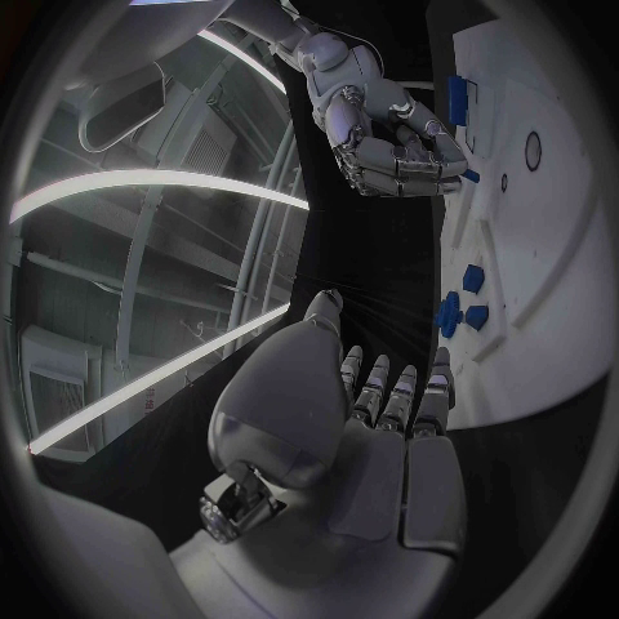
[request] Camera distance of the spot at (462,334)?
[reply] 15.8 centimeters
[request] Camera distance of the spot at (423,341)?
[reply] 92.2 centimeters
[request] Camera distance of the spot at (454,423)?
[reply] 12.8 centimeters
[request] Camera distance of the spot at (163,421)?
[reply] 65.9 centimeters
[request] Camera distance of the spot at (178,433)?
[reply] 64.1 centimeters
[request] how far the spot at (163,421) from the spot at (178,433)
[reply] 12.7 centimeters
